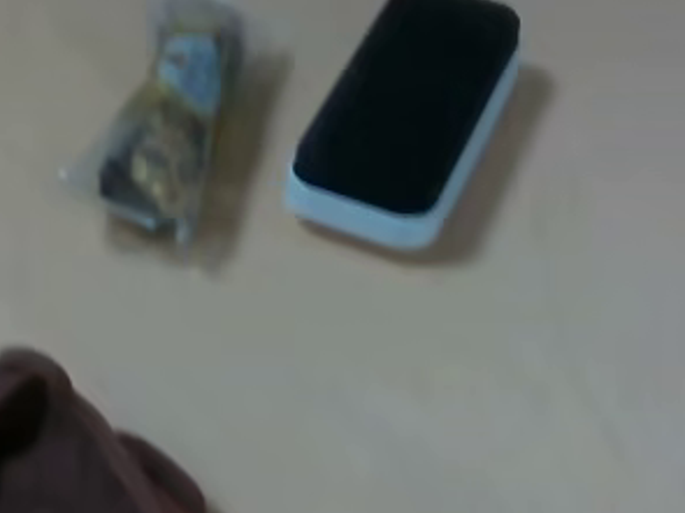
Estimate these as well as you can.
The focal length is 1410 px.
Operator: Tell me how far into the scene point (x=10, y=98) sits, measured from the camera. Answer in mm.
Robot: about 561mm
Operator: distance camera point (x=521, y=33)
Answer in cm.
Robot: about 61.6cm
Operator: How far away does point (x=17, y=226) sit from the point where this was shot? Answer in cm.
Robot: about 51.4cm
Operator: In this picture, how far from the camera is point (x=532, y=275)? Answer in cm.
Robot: about 51.7cm
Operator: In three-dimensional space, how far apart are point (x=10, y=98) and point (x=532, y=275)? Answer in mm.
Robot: about 217mm
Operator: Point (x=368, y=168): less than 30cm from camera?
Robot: no
